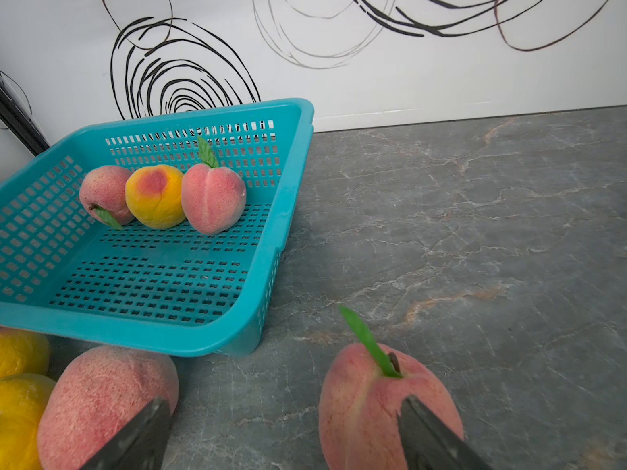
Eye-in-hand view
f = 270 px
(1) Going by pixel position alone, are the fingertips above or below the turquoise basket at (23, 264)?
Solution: below
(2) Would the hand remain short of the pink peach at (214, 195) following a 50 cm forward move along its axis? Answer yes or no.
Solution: no
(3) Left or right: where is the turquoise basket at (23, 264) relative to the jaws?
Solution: left
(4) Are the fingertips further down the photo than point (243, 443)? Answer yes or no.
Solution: no
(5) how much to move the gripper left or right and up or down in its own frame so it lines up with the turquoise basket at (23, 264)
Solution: 30.2 cm to the left, 8.6 cm down
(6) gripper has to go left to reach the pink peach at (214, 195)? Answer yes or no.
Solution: yes
